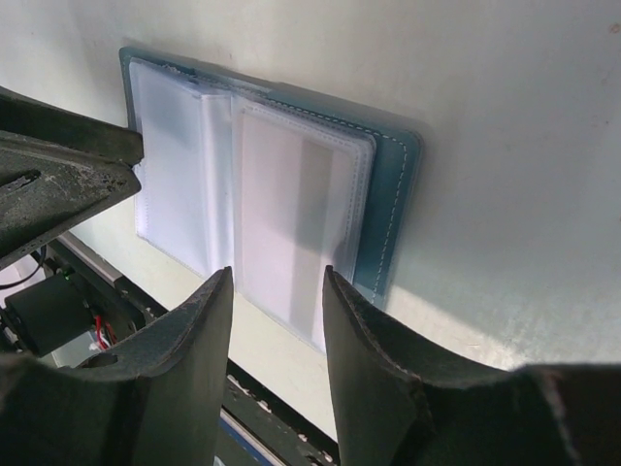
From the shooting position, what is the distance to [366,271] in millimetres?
151

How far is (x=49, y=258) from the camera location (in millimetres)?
406

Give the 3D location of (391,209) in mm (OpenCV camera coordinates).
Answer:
(25, -8, 135)

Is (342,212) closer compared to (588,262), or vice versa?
(588,262)

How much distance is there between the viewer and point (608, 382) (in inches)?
1.35

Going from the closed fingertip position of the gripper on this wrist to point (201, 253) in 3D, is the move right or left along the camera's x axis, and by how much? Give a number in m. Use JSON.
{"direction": "left", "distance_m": 0.043}

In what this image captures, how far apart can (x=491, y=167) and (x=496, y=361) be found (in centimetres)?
6.4

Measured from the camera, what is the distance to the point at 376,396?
0.069 m

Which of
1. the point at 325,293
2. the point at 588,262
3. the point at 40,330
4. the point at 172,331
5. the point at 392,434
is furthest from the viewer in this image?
the point at 40,330

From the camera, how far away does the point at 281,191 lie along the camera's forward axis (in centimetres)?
15.7

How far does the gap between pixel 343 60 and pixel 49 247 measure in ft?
1.247

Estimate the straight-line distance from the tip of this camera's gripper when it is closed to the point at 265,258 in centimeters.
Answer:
3.3

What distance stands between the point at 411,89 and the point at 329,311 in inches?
2.67

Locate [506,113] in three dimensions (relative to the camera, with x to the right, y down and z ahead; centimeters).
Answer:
(4.8, -3.0, 10.6)

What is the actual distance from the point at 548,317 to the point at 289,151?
0.309 feet

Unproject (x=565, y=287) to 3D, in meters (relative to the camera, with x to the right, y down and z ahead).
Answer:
(0.067, 0.014, 0.115)

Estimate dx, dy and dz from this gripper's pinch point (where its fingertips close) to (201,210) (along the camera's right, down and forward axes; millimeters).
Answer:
(-39, -28, 43)

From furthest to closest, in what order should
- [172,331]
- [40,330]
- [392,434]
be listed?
[40,330]
[172,331]
[392,434]

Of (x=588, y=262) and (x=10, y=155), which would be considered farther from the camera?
(x=10, y=155)

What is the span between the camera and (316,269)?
163mm

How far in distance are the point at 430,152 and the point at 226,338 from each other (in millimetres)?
83

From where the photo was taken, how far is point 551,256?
0.114 meters

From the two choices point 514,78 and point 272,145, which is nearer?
point 514,78

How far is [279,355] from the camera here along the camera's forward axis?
22.2 centimetres

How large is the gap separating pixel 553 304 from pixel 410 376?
75mm

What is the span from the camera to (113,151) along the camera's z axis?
0.203 metres

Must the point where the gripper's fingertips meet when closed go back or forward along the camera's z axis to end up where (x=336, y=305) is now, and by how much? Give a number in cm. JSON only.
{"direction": "back", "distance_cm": 3.2}
